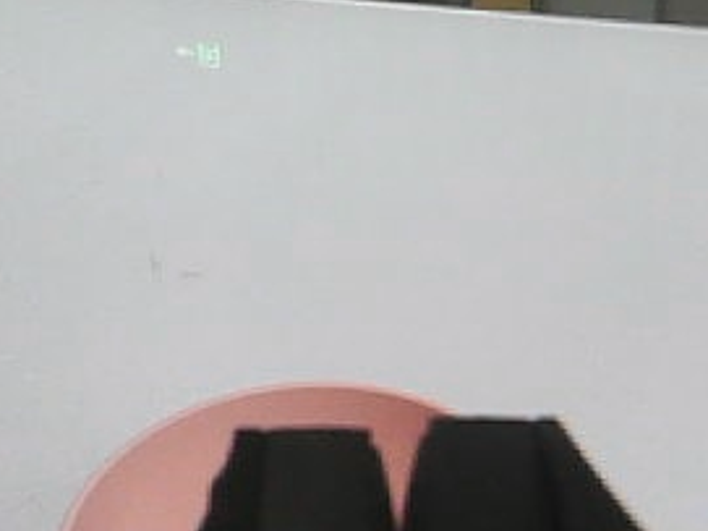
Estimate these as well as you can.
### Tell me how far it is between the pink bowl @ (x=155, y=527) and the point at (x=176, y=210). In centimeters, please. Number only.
27.6

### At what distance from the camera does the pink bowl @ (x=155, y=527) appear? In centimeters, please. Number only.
39.2

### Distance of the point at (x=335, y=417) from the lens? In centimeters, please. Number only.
41.0

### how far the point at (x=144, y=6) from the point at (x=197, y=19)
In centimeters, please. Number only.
5.3

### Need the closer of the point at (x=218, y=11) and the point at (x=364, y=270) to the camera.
point at (x=364, y=270)

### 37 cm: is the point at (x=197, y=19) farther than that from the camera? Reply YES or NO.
YES

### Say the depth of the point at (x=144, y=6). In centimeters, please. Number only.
91.9

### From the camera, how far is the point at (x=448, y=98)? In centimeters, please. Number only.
76.0

